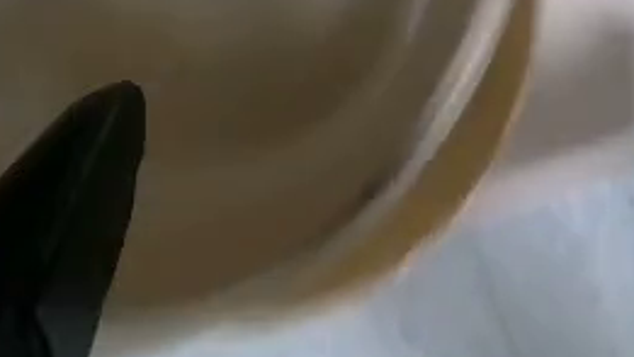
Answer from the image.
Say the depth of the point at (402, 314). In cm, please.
58.9 cm
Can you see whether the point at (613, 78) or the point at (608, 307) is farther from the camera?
the point at (608, 307)
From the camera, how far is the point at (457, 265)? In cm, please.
56.8 cm
